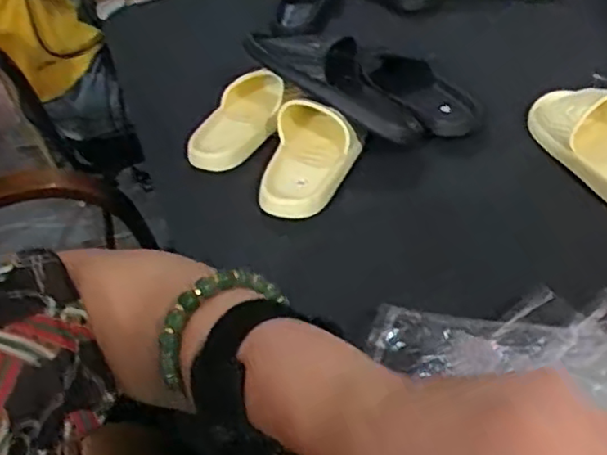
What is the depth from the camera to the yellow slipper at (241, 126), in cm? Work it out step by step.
Opposite edges: (275, 74), (205, 170)
Physical span parallel to the image plane ≈ 16.1 cm
Span in pixels = √((275 - 205)² + (170 - 74)²) = 119 px
Focal length ≈ 640 px
Distance from the camera = focal length · physical span / span in pixels = 640 · 16.1 / 119 = 86.6 cm
